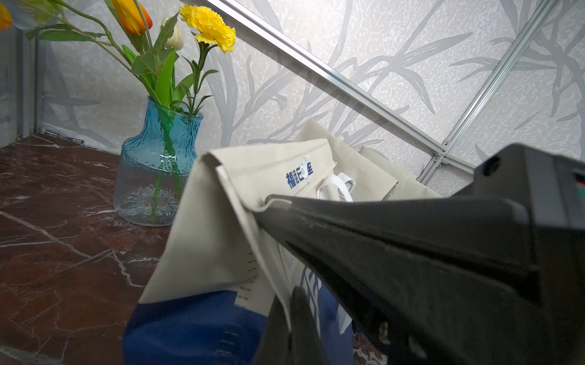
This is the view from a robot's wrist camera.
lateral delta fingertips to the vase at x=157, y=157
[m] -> Around 0.216 metres left.
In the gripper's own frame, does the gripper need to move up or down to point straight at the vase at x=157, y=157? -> Move down.
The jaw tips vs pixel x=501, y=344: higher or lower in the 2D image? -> The jaw tips are higher in the 2D image.
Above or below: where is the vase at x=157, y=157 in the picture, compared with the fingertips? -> The vase at x=157, y=157 appears above the fingertips in the picture.
